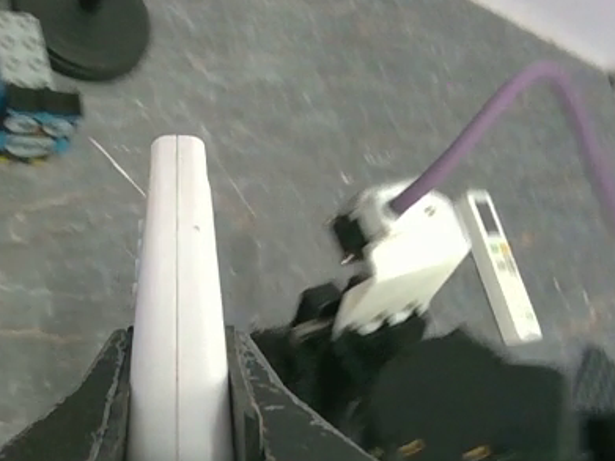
What's the camera's distance to point (x=74, y=27) (millimetres)? Reply in plain English.
Answer: The depth of point (x=74, y=27) is 489 millimetres.
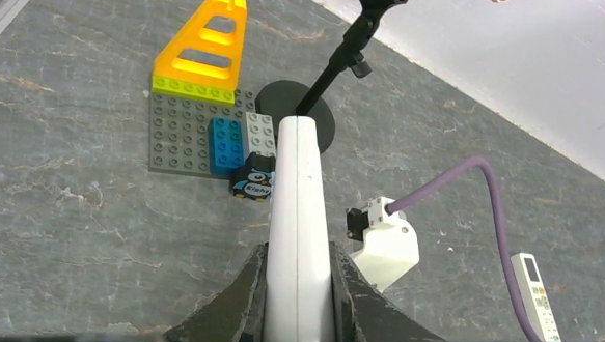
What's the camera's distance to point (x=332, y=281) (millimetres)? Reply in plain English.
Answer: The depth of point (x=332, y=281) is 110 millimetres.
